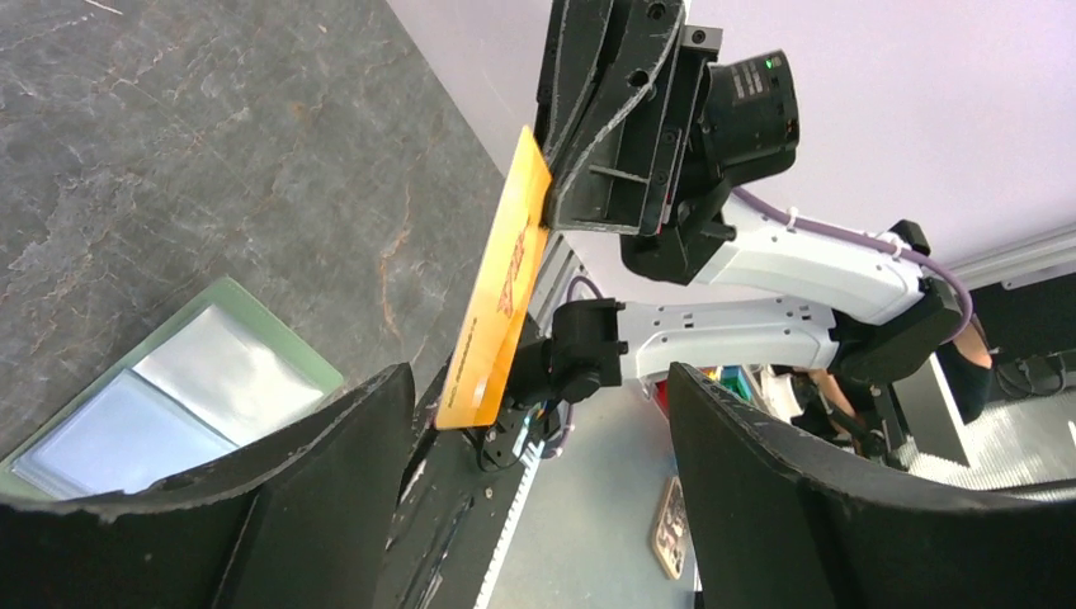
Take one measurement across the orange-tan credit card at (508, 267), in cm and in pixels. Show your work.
True size ≈ 8.9 cm
Opposite edges: (463, 427), (541, 152)
Size in pixels = sqrt((541 - 463)^2 + (427 - 152)^2) = 286 px
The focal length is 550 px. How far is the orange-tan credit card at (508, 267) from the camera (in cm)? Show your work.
Distance = focal length * true size / size in pixels = 550 * 8.9 / 286 = 17.1 cm
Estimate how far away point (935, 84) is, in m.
0.609
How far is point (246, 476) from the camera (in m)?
0.075
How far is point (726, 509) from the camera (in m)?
0.101
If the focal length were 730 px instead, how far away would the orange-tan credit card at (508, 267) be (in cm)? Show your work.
Distance = focal length * true size / size in pixels = 730 * 8.9 / 286 = 22.7 cm
